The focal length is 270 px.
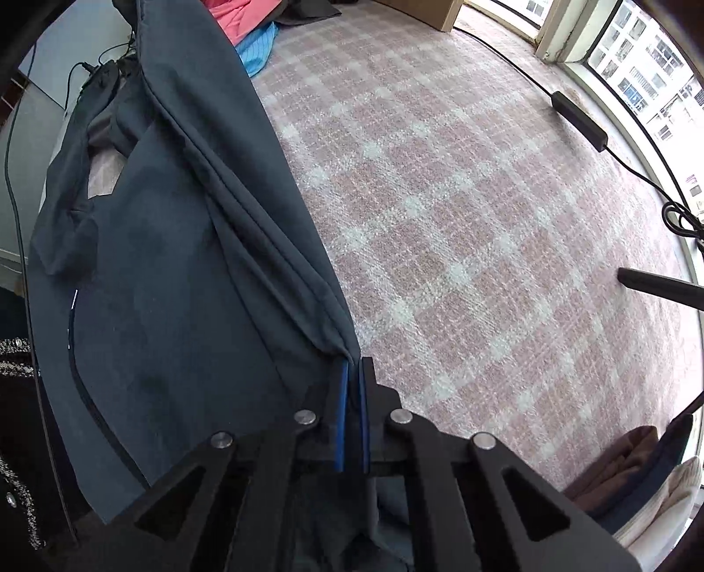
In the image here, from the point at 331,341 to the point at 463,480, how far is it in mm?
82

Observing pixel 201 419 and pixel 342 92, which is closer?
pixel 201 419

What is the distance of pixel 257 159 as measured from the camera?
0.138 m

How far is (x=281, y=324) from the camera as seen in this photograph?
130 mm

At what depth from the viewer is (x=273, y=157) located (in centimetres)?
14.1

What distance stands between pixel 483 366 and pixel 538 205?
0.377 feet

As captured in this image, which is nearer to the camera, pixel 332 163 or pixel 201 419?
pixel 201 419

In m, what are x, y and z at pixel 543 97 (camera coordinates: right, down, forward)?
(0.189, -0.192, 0.164)

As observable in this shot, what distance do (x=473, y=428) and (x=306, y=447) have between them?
10.7 cm

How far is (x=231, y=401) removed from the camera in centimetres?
12.6

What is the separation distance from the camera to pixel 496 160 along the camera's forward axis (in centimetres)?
15.4

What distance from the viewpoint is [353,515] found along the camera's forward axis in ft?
0.340

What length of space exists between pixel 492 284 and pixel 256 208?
13.7cm

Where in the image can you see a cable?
[585, 128]

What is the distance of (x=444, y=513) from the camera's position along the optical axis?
0.040m

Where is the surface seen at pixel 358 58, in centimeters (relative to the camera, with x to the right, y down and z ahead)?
(0.5, -21.6, 18.2)

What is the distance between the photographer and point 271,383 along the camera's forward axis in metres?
0.128
